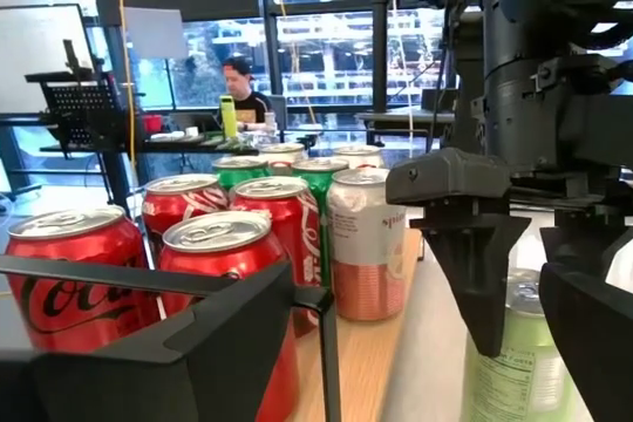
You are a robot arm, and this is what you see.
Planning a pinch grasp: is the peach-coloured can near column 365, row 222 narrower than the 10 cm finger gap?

yep

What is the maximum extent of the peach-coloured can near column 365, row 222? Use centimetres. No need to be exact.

13 cm, roughly.

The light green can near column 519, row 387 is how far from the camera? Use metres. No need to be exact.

Approximately 0.21 m.

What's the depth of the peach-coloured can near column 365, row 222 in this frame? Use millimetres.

It's roughly 300 mm from the lens.

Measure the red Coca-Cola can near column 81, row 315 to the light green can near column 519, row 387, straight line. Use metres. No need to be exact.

approx 0.25 m

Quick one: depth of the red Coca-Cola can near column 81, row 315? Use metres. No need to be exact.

The camera is 0.20 m from the red Coca-Cola can near column 81, row 315.

